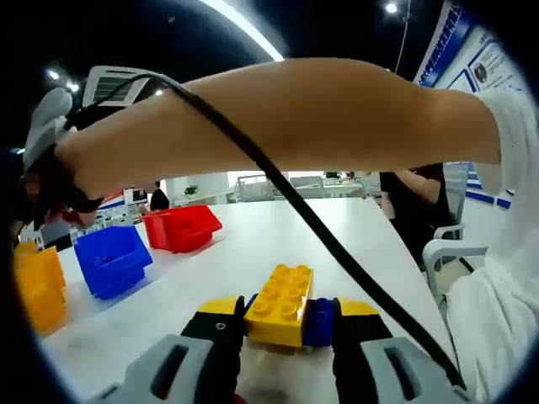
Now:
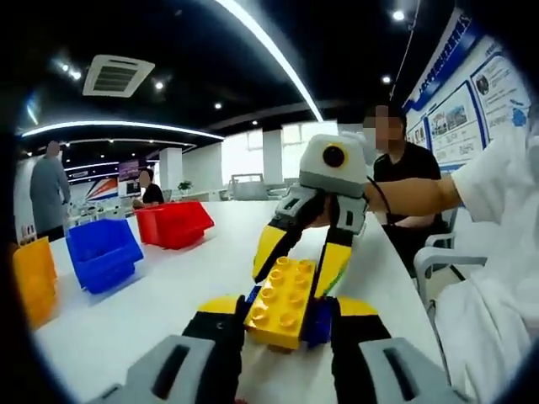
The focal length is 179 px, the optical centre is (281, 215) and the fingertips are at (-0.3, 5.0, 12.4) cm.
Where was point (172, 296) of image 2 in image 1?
[184, 299]
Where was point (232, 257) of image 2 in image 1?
[241, 258]
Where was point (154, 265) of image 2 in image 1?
[164, 269]
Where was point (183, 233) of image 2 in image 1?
[191, 237]
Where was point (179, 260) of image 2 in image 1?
[189, 263]
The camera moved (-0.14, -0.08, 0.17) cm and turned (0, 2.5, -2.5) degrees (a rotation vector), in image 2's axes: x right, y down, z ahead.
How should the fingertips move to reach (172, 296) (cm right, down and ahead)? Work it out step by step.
Same point in image 1: (184, 299)
Lens distortion: too large to triangulate
Estimated depth ≈ 15.4 cm
Right of the camera ≈ -12.0 cm
Down from the camera ≈ 8.9 cm
Offset = (right, down, depth) - fingertips = (-12.0, 8.9, 15.4) - (-0.3, 5.0, 12.4) = (-11.7, 3.9, 3.0) cm
If I closed now, would that point be between the fingertips? no
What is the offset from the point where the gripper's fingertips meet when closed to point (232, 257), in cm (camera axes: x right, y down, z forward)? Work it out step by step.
Same point in image 1: (241, 258)
Lens distortion: small
Corrected for the turn = (241, 258) rotated by (0, -2.5, 2.5) degrees = (231, 256)
Shift in x = 231 - 232 = -1 px, too small to triangulate
Estimated depth ≈ 26.4 cm
Right of the camera ≈ -7.6 cm
Down from the camera ≈ 6.6 cm
Offset = (right, down, depth) - fingertips = (-7.6, 6.6, 26.4) - (-0.3, 5.0, 12.4) = (-7.3, 1.6, 14.0) cm
If I closed now, would that point be between the fingertips? no
